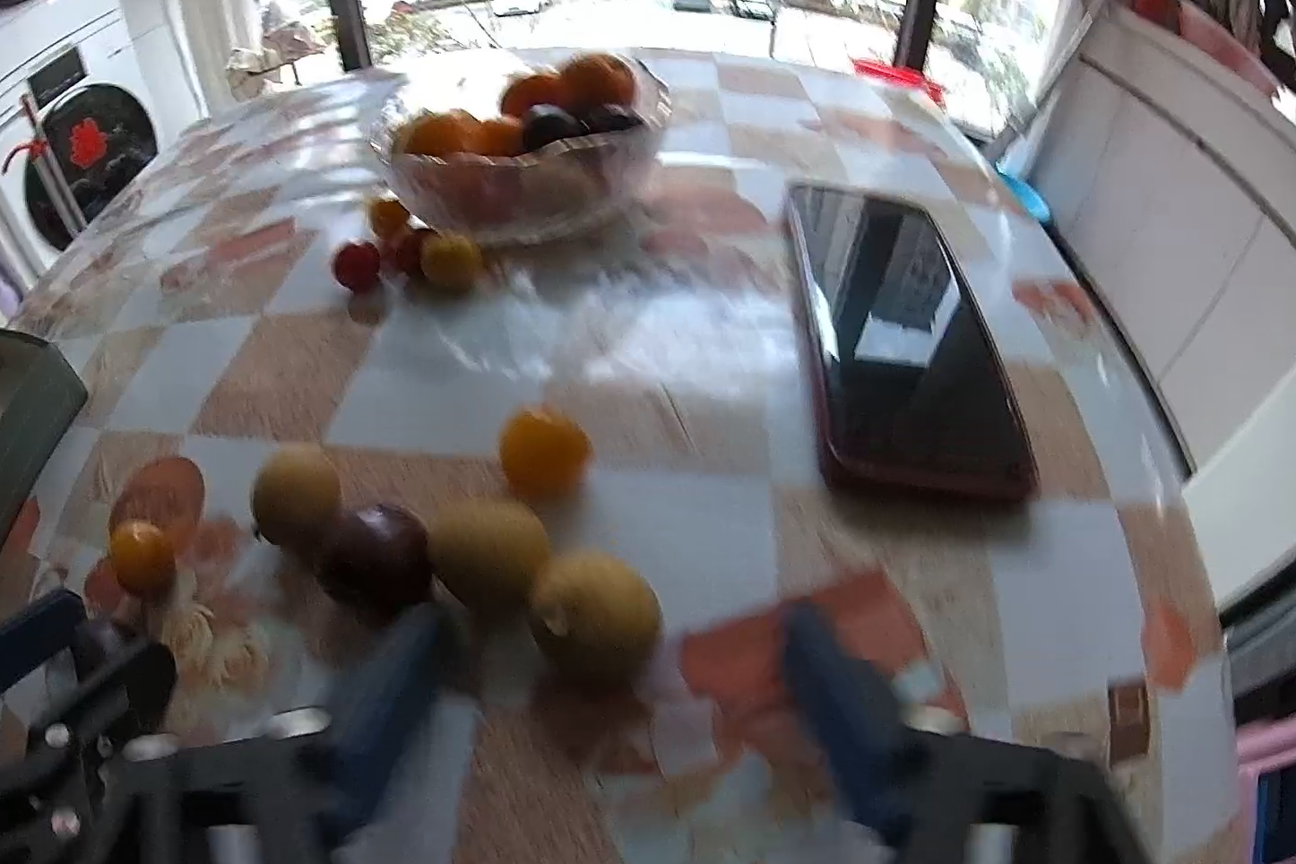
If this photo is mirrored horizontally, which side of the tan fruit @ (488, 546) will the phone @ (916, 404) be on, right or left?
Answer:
Left.
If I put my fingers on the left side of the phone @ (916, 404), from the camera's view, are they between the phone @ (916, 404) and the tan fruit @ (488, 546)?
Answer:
Yes.
